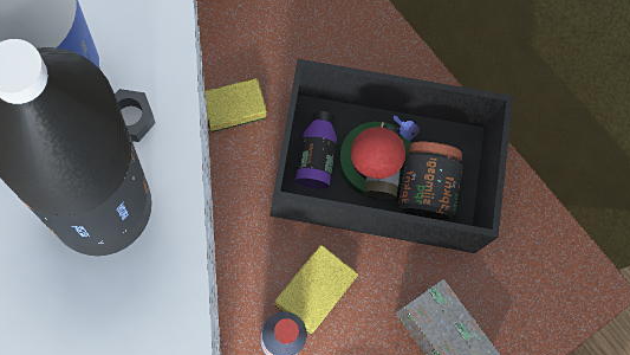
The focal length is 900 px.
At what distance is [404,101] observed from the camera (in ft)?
4.333

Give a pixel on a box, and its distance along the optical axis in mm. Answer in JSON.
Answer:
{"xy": [448, 334], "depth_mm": 1217}

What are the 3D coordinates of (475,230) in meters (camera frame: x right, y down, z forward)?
(0.210, 0.069, 1.209)

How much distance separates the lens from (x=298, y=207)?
1235 mm

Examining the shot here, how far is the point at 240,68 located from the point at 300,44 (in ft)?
0.330

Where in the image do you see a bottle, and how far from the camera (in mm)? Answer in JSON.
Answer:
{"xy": [317, 152], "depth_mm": 1290}

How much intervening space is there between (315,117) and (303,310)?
280 millimetres

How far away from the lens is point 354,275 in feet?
4.136

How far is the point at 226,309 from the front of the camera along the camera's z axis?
1273 millimetres

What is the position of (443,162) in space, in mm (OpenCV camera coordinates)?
(175, -20, 1252)

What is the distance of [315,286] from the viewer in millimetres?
1252

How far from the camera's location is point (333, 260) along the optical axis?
126.4 centimetres

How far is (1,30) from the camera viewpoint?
56.1 centimetres

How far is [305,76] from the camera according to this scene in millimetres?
1287
